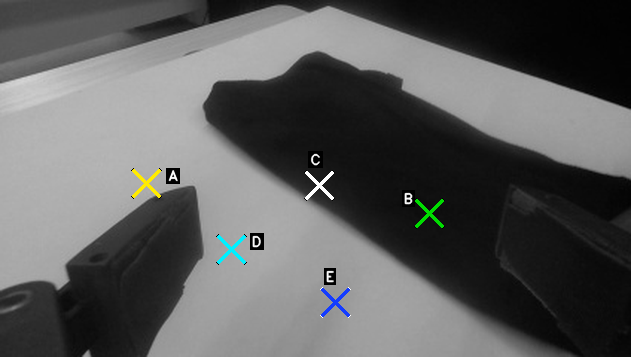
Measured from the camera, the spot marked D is 20.1 cm away.
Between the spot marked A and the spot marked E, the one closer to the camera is the spot marked E.
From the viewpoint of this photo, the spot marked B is 22.7 cm away.
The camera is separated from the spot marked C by 24.0 cm.
